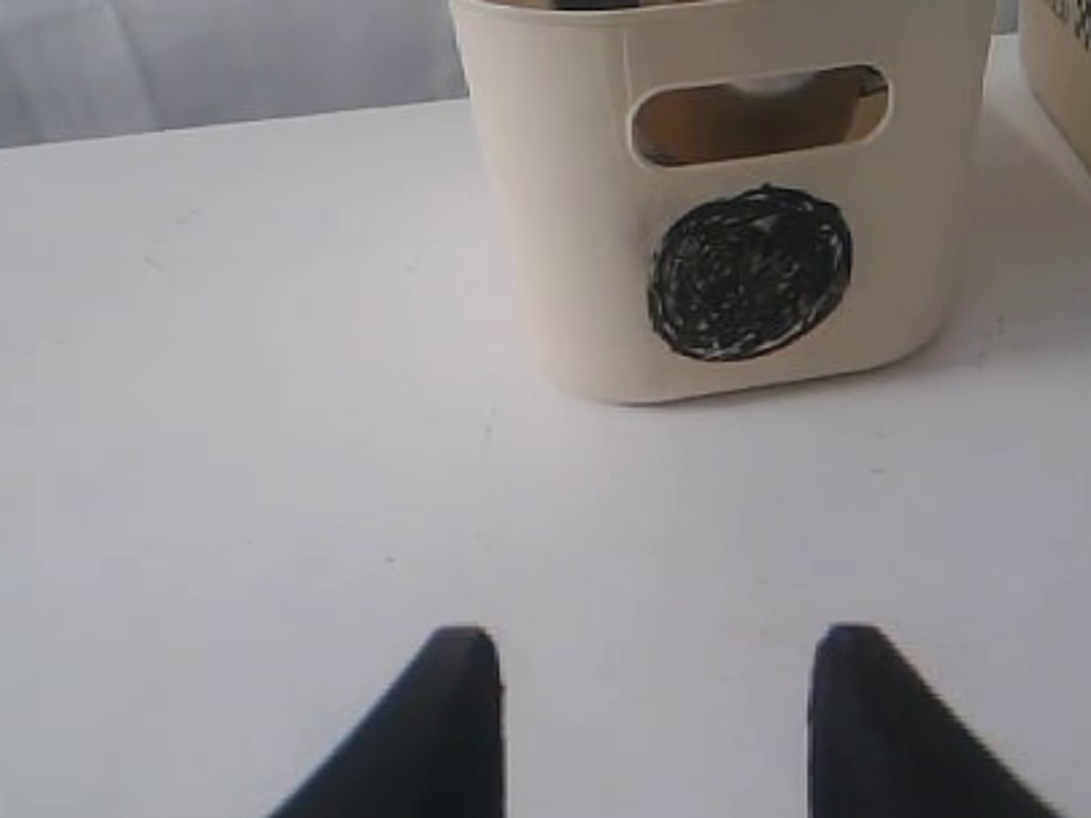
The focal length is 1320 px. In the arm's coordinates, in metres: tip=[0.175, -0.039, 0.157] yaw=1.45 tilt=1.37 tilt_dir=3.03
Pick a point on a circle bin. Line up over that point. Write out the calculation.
Circle bin: at (719, 101)
Where the gripper would land: below the image
Gap right in the image ≈ 0.026 m
Gap up in the image ≈ 0.354 m
Image right, in the arm's axes = (cos(yaw), sin(yaw)) = (cos(1.45), sin(1.45)) = (0.121, 0.993)
Image up, in the arm's axes = (-sin(yaw), cos(yaw)) = (-0.993, 0.121)
Move = gap right × image right + gap up × image up = 0.026 × (0.121, 0.993) + 0.354 × (-0.993, 0.121) = (-0.348, 0.069) m
Goal = tip + move = (0.175, -0.039) + (-0.348, 0.069) = (-0.173, 0.030) m
Distance to move = √((-0.348)² + 0.069²) = 0.355 m
Already lined up (within 0.02 m)? 0.355 ≥ 0.02, so no
